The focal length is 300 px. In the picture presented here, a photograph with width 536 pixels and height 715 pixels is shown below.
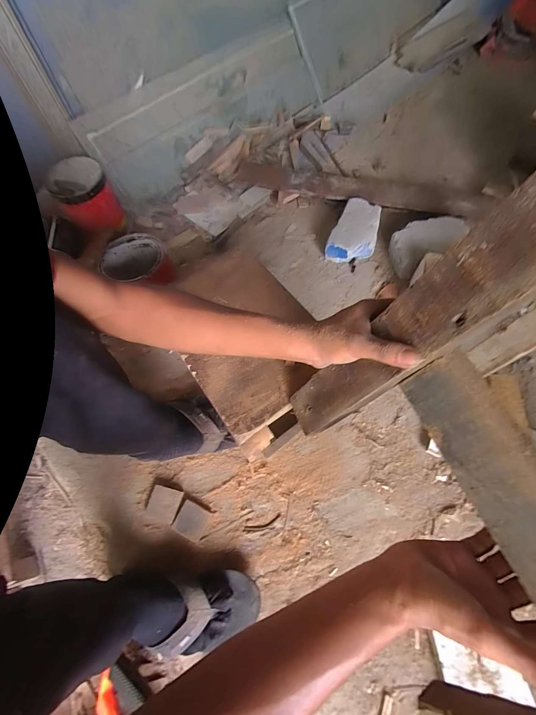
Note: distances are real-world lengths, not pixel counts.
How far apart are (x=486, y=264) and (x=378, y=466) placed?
1.617ft

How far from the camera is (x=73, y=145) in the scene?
0.85 metres

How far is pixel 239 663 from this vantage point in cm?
25.4

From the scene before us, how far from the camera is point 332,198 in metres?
0.90

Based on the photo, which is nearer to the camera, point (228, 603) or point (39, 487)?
point (228, 603)

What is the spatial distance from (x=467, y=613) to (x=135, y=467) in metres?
0.59

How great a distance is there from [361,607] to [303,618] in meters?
0.05

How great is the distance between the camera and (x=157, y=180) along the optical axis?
0.94 meters

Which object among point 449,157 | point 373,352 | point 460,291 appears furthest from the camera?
point 449,157

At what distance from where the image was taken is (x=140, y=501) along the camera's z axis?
596mm

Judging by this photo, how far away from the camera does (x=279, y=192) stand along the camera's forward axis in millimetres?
932

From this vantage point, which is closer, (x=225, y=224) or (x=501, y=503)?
(x=501, y=503)

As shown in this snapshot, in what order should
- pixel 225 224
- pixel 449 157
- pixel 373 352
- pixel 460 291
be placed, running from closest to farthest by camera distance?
1. pixel 460 291
2. pixel 373 352
3. pixel 225 224
4. pixel 449 157

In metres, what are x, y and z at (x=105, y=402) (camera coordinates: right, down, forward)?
(-0.182, 0.050, 0.336)

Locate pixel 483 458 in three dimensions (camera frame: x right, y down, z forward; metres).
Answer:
(0.184, 0.087, 0.257)

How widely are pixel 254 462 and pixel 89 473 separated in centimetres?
34.7

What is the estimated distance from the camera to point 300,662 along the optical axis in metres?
0.24

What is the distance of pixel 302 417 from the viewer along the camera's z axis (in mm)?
423

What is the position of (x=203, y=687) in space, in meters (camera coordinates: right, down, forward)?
(-0.053, 0.271, 0.246)

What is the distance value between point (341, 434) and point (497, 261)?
0.49 meters

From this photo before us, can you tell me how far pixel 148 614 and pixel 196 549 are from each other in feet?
0.38

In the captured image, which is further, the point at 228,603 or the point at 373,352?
the point at 228,603

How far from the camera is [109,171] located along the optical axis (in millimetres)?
900
